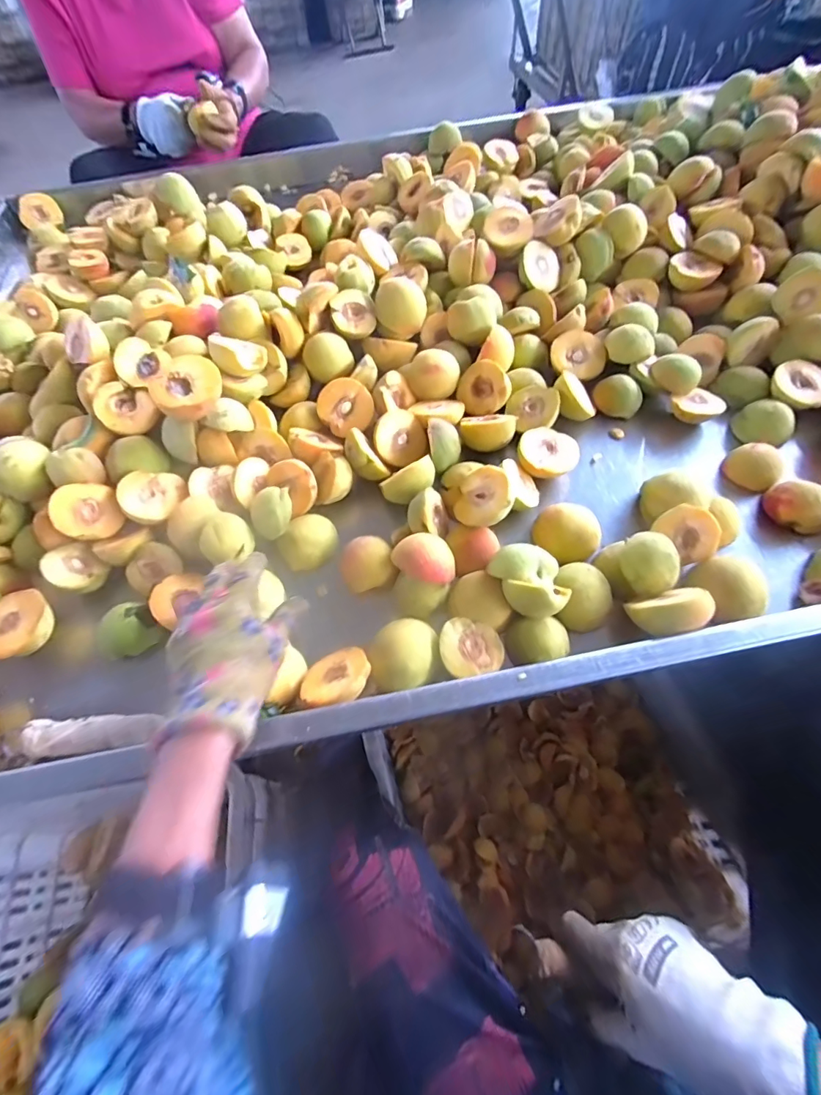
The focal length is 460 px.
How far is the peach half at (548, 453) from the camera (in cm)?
52.1
